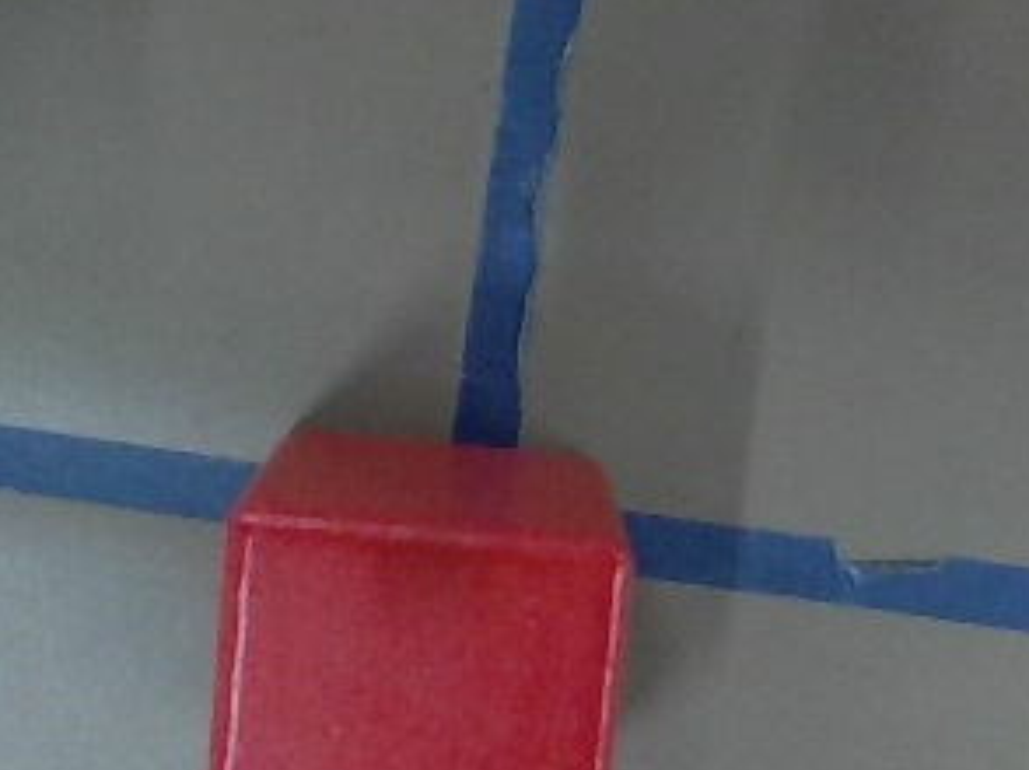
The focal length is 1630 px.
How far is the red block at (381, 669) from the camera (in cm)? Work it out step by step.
Real span ≈ 4.8 cm
Opposite edges: (221, 655), (619, 692)
Apparent span = √((619 − 221)² + (692 − 655)²) = 400 px
Distance from the camera = focal length × real span ÷ apparent span = 1630 × 4.8 ÷ 400 = 19.6 cm
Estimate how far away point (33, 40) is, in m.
0.238
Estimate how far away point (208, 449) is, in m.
0.245
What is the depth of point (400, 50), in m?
0.236
